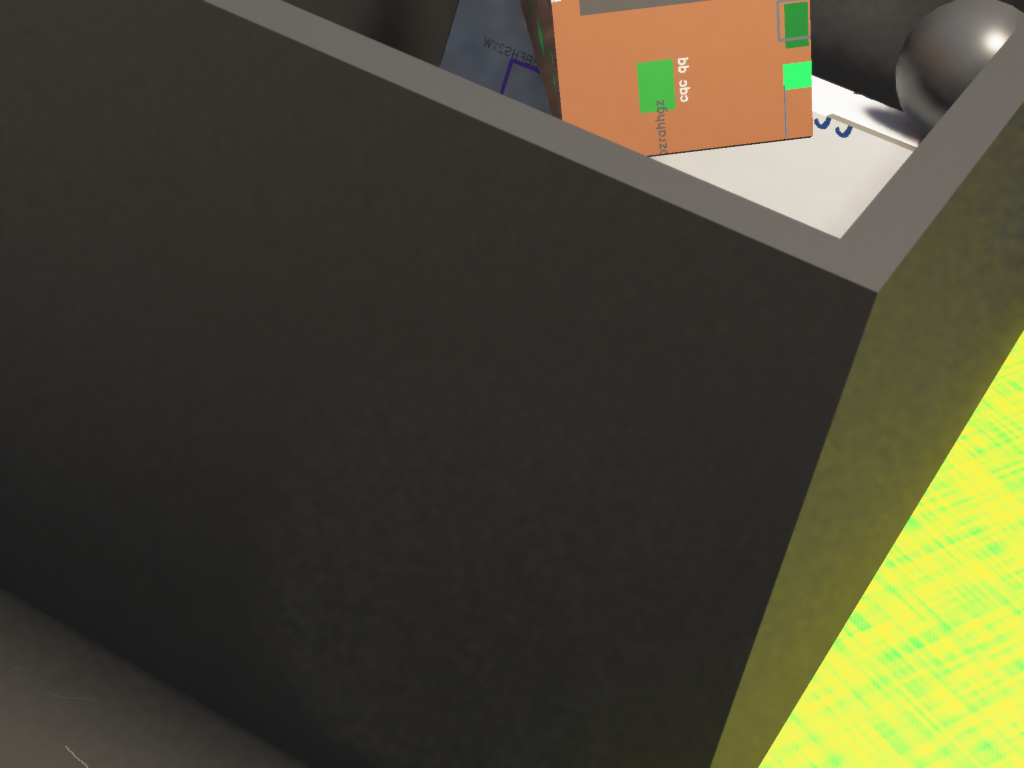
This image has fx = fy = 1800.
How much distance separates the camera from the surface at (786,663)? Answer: around 48 cm
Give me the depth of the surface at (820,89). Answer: around 71 cm
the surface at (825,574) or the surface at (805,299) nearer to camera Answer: the surface at (805,299)
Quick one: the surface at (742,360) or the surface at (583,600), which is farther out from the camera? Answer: the surface at (583,600)
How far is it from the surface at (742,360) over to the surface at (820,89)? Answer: around 37 cm
